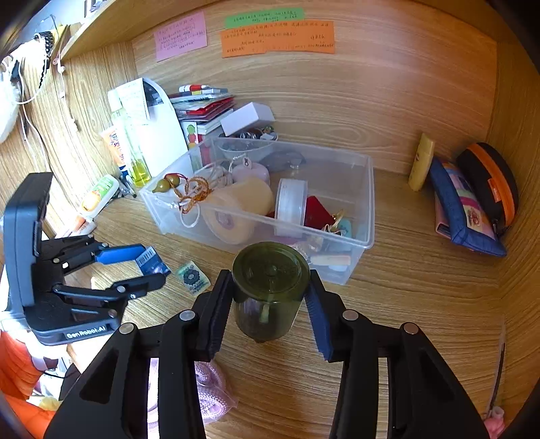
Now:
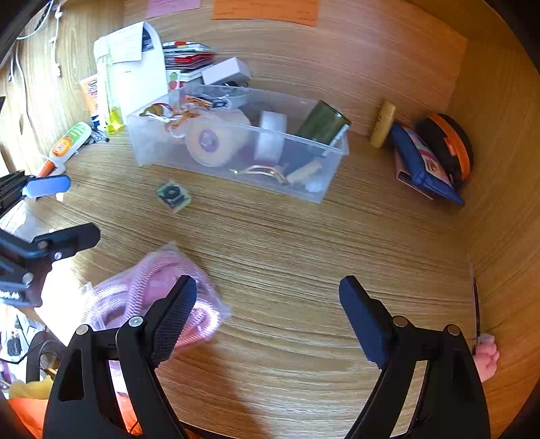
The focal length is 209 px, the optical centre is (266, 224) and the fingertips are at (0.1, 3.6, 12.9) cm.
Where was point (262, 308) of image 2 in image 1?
[268, 398]
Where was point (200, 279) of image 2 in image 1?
[212, 376]
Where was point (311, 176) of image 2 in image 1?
[334, 261]
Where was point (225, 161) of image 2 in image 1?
[246, 238]
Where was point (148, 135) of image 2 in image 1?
[165, 207]
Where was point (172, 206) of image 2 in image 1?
[192, 291]
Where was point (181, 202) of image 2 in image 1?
[200, 287]
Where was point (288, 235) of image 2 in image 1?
[304, 327]
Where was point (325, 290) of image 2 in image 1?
[332, 385]
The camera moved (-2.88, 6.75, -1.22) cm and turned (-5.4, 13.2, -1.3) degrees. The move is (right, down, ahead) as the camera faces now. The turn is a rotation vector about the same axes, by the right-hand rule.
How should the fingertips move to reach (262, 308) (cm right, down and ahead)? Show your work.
Match in image 1: (268, 398)
Lens distortion: too large to triangulate
Depth ≈ 14.9 cm
Right of the camera ≈ -0.3 cm
Down from the camera ≈ 6.3 cm
From the fingertips = (right, down, depth) − fingertips = (-0.3, 6.3, 14.9) − (0.1, 3.6, 12.9) = (-0.4, 2.7, 2.0) cm
Between the fingers? no
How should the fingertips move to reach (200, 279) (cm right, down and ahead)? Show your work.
Match in image 1: (212, 376)
Lens distortion: too large to triangulate
Depth ≈ 13.7 cm
Right of the camera ≈ -4.6 cm
Down from the camera ≈ 3.8 cm
From the fingertips = (right, down, depth) − fingertips = (-4.6, 3.8, 13.7) − (0.1, 3.6, 12.9) = (-4.7, 0.2, 0.8) cm
Between the fingers? maybe
